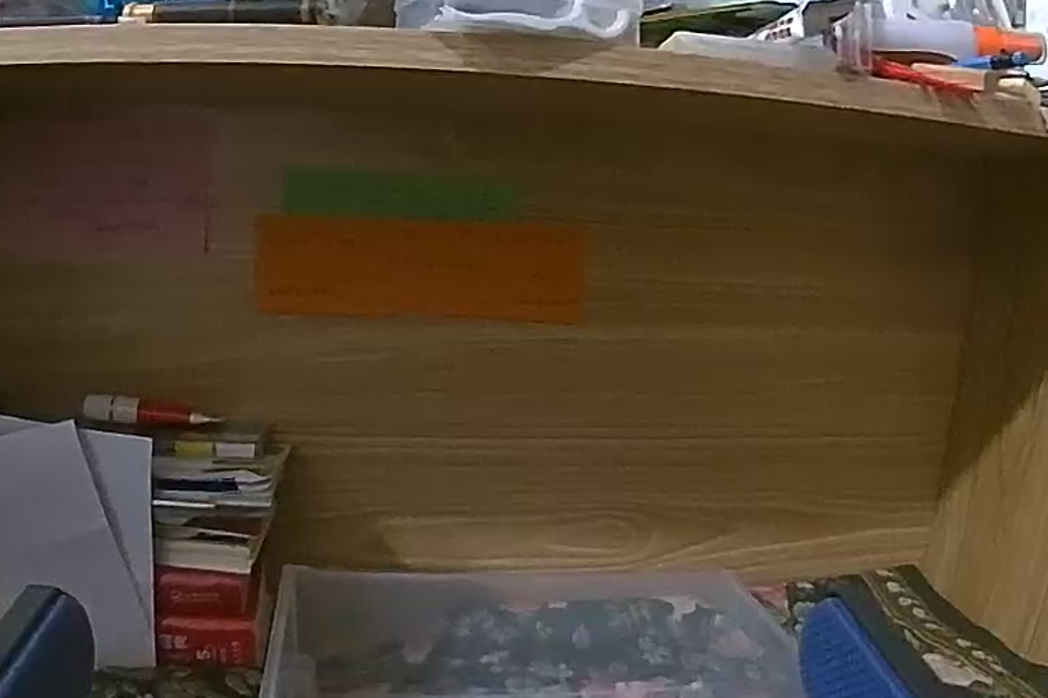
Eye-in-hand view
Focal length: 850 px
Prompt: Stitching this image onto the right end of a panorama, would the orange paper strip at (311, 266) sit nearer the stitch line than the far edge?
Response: yes

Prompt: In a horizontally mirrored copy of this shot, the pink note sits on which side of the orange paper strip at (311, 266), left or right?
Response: right

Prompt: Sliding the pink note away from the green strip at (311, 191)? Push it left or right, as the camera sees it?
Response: left

